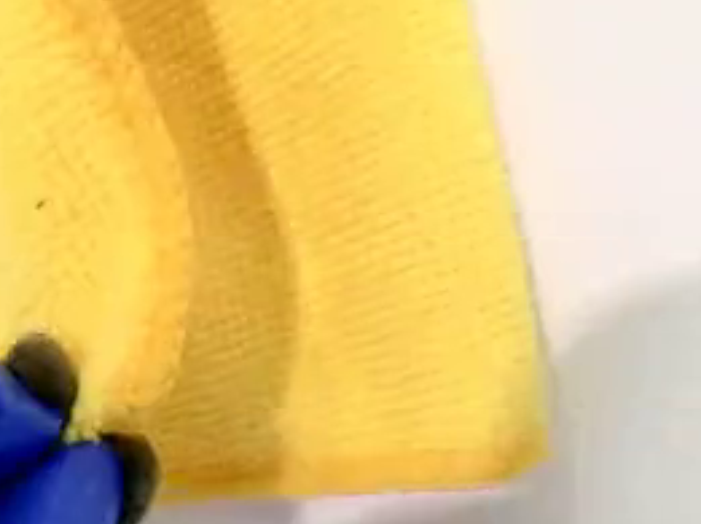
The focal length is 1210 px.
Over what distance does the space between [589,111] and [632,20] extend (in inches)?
0.43

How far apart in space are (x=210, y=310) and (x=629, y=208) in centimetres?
5.1

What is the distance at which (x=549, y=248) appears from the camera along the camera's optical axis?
0.15m

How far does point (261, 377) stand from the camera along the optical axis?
0.15 meters

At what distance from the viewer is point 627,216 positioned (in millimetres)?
148

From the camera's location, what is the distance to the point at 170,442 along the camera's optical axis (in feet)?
0.50

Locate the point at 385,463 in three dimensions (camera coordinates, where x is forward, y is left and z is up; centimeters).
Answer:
(14.9, -0.4, -2.5)

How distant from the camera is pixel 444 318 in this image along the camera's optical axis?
0.14 metres

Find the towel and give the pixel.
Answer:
(30,30)

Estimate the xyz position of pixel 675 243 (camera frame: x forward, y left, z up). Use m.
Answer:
(0.146, -0.037, 0.002)

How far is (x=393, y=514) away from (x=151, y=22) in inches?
2.75

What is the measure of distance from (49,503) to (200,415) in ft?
0.12

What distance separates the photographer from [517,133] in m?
0.15

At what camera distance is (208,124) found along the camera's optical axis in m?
0.15

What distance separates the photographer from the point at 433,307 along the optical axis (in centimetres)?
14.5
